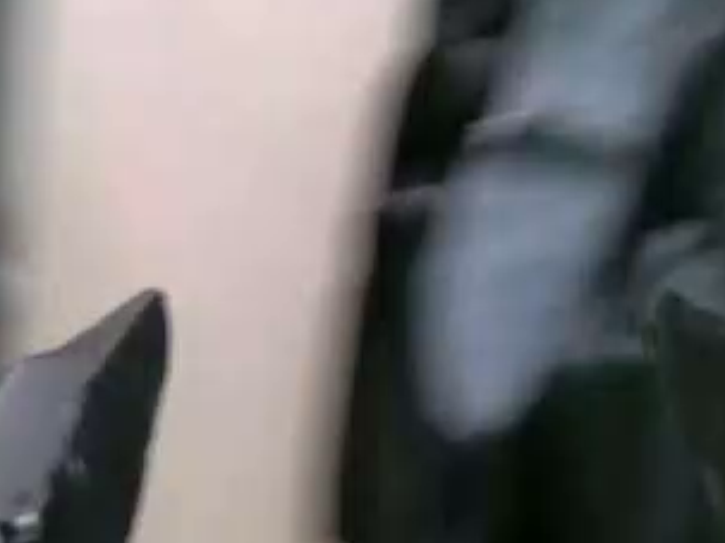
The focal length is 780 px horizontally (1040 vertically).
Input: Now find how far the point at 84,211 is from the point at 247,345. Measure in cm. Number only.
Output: 24.8
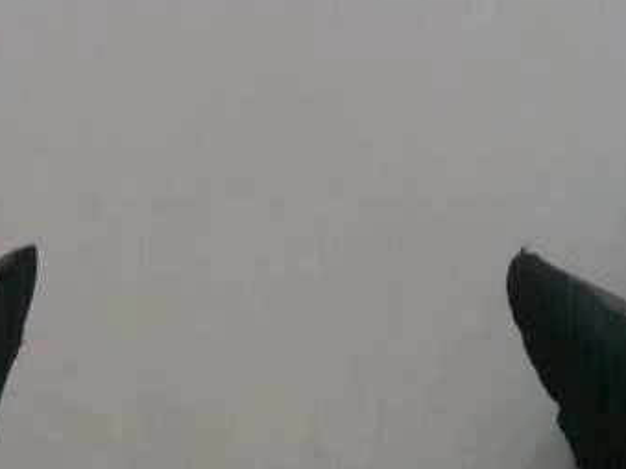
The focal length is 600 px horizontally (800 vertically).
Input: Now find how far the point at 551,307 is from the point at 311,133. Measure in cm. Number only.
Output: 33.5
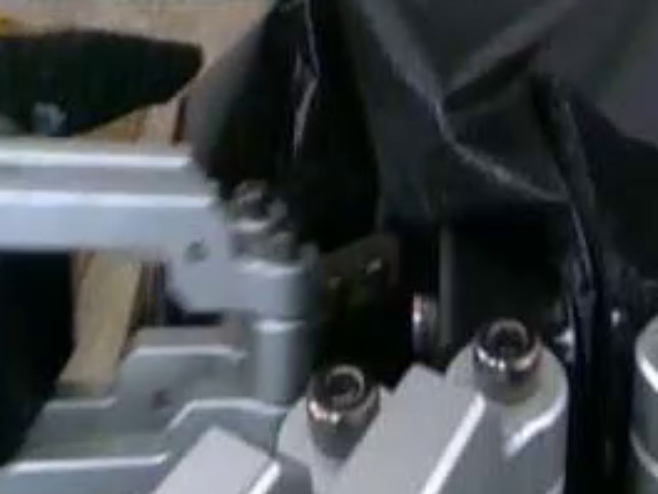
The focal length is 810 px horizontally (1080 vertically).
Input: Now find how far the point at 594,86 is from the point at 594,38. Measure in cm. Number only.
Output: 0.5
